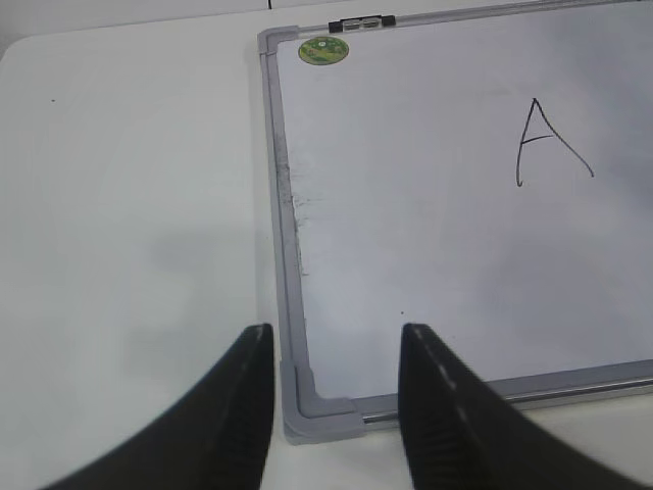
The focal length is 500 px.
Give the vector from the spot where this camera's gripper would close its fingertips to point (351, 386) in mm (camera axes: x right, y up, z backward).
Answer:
(13, -62, -189)

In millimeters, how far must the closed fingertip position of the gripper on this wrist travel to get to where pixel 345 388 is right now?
198

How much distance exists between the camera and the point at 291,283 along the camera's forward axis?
0.36 meters

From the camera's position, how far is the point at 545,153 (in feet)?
1.39

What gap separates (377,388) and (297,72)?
34.1cm

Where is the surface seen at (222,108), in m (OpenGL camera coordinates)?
(-0.102, 0.118, -0.497)

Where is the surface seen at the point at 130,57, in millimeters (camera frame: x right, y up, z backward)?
(-218, 189, -562)

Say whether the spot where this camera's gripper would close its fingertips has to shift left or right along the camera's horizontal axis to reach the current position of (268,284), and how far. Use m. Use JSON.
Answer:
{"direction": "left", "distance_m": 0.045}

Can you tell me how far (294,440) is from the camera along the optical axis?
0.29m

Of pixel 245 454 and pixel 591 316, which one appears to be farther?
pixel 591 316

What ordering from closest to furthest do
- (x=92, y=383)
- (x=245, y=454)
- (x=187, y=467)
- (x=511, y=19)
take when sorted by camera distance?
(x=187, y=467)
(x=245, y=454)
(x=92, y=383)
(x=511, y=19)

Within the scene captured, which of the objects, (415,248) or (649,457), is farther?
(415,248)

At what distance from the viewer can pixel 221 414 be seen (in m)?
0.08

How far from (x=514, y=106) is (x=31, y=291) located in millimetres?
431

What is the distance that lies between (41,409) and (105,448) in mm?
53

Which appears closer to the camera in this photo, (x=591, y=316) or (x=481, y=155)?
(x=591, y=316)

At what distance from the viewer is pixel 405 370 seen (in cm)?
10.8

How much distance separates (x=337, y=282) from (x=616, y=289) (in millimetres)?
188

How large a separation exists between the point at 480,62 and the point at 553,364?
32.2 centimetres

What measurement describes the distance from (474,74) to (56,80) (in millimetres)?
439

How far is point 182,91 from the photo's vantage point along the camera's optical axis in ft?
1.70

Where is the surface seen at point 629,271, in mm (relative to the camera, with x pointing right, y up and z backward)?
(208, -29, -348)

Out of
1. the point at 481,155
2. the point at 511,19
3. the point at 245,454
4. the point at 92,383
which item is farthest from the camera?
the point at 511,19

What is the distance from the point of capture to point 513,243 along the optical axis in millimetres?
368

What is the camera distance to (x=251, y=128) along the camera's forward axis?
475 millimetres

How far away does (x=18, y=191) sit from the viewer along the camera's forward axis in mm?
440

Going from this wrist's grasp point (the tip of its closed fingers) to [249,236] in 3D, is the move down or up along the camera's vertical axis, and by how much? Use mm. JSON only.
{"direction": "up", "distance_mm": 29}
